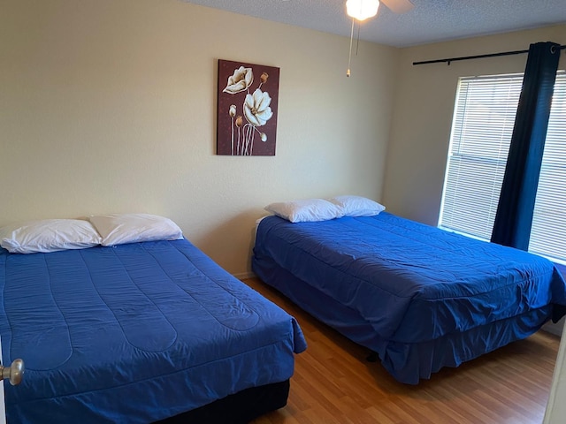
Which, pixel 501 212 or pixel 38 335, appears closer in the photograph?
pixel 38 335

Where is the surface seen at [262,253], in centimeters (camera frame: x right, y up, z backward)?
(-19, -39, -373)

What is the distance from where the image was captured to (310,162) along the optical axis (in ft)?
13.5

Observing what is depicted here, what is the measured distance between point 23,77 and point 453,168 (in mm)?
3724

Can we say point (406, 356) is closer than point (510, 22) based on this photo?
Yes

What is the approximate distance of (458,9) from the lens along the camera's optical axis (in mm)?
2938

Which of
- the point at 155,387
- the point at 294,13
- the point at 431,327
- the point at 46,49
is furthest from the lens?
the point at 294,13

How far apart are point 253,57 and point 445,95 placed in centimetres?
194

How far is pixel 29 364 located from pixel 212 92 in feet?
8.38

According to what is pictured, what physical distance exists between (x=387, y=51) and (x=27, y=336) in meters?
4.14

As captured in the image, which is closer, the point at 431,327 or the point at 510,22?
the point at 431,327

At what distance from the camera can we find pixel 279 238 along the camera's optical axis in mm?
3453

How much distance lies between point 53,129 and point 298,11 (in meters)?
2.06

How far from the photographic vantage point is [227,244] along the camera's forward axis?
3.81 meters

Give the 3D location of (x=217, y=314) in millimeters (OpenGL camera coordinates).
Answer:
(-324, -506, -1979)

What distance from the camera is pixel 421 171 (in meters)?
4.30

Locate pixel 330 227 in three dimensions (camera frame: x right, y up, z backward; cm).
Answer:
(42, -14, -354)

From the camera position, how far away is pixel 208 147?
3.53 m

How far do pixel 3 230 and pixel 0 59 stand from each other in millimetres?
1126

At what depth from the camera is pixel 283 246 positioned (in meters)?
3.39

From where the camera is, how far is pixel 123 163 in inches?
126

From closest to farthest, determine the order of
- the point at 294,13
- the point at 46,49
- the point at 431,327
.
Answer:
the point at 431,327, the point at 46,49, the point at 294,13

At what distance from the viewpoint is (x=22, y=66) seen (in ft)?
8.91
